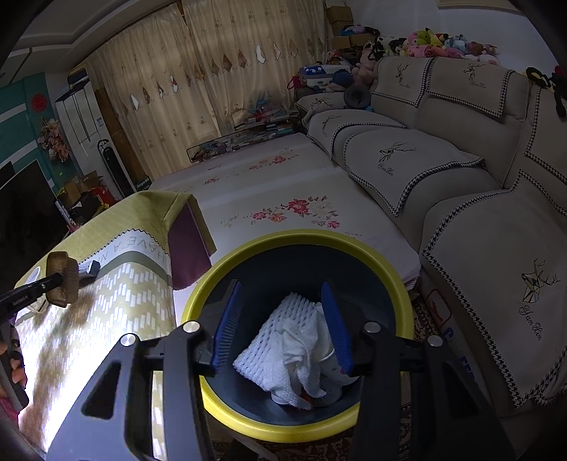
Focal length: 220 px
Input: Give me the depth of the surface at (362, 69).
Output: Approx. 1.52 m
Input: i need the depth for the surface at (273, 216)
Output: Approx. 1.14 m
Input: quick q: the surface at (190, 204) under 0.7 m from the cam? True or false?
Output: True
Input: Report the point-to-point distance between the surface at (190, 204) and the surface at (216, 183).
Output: Approx. 1.26 m
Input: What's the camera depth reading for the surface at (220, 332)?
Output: Approx. 0.08 m
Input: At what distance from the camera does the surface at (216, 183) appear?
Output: Approx. 1.65 m
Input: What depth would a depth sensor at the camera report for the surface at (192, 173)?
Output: Approx. 2.04 m
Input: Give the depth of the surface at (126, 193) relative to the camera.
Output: Approx. 2.04 m
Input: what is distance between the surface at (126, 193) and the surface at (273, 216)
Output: Approx. 2.02 m
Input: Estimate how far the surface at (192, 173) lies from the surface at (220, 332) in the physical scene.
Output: Approx. 2.24 m
